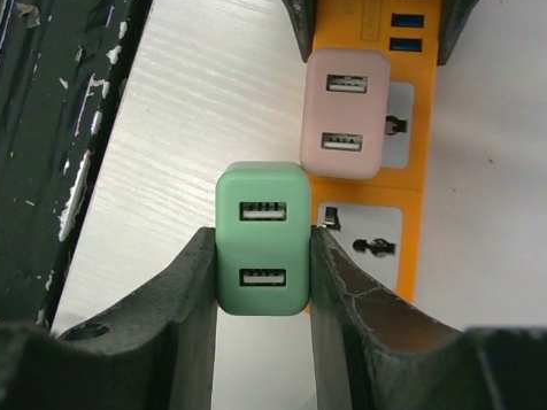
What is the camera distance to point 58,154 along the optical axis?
24.2 cm

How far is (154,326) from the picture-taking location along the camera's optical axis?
0.077 m

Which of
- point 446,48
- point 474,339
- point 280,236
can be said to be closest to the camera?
point 474,339

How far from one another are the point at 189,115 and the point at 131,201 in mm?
51

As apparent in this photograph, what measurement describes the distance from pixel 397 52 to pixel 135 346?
0.165 metres

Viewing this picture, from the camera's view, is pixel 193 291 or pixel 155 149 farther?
pixel 155 149

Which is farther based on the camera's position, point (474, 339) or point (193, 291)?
point (193, 291)

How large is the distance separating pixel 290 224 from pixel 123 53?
15.1 centimetres

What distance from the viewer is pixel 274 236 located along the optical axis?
0.428 ft

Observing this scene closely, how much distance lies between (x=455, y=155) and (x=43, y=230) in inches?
7.94

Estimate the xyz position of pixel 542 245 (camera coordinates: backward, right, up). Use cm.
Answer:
(-22.5, 12.1, -1.8)

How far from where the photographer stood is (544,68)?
8.52 inches

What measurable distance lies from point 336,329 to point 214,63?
0.176 meters

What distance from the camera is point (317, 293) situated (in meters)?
0.116

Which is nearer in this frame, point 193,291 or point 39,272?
point 193,291

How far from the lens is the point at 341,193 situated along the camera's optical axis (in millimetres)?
201

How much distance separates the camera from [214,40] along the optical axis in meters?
0.229

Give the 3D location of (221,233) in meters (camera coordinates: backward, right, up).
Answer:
(-0.130, -0.014, -0.007)

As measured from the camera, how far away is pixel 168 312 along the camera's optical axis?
0.084 metres

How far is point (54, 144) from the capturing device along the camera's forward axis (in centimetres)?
24.1

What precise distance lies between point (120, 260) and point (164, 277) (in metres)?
0.153

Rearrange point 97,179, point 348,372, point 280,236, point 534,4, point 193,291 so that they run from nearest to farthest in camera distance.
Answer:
point 348,372, point 193,291, point 280,236, point 534,4, point 97,179

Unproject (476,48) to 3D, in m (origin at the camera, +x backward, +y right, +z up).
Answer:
(-0.218, 0.090, 0.070)
